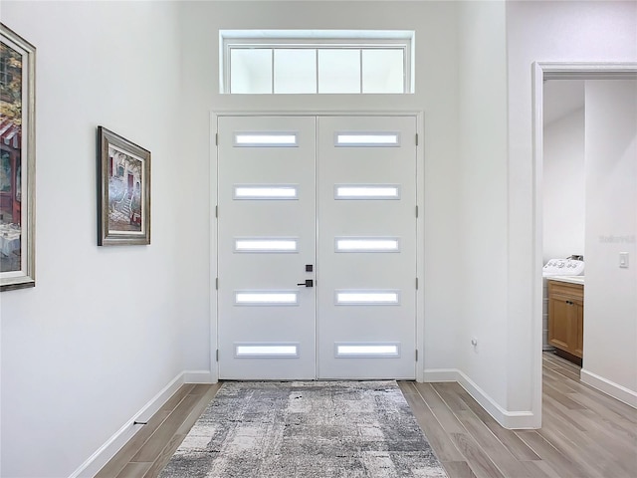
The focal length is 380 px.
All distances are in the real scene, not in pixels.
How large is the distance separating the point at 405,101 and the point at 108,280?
2.86 meters

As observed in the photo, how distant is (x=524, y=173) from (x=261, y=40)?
2626mm

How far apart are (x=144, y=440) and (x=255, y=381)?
3.82 ft

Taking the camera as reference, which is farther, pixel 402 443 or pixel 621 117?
pixel 621 117

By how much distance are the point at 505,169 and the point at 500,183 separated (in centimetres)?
11

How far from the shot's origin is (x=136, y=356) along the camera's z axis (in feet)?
8.75

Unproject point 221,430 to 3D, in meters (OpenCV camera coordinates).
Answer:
(-0.67, 1.32, 2.62)

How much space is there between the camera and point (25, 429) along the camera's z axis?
1650 millimetres

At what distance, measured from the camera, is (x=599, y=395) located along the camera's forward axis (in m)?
3.21

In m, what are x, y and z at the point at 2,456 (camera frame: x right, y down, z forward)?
(-1.27, 0.87, 1.53)

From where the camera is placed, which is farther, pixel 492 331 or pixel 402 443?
pixel 492 331

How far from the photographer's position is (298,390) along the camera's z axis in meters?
3.31

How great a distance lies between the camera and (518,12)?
2.64 m

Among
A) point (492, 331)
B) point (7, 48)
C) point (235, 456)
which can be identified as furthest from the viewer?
point (492, 331)

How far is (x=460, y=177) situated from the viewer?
139 inches

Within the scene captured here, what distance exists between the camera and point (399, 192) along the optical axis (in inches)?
139

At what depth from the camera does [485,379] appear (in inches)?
118

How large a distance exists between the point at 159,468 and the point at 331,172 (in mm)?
2583

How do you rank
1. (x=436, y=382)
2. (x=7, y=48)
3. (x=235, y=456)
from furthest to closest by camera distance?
(x=436, y=382), (x=235, y=456), (x=7, y=48)

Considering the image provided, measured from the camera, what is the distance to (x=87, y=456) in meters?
2.08

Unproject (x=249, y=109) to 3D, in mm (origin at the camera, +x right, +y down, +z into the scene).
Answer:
(-642, -1206, 3533)

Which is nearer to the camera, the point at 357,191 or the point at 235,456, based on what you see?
the point at 235,456

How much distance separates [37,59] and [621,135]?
4.08 meters
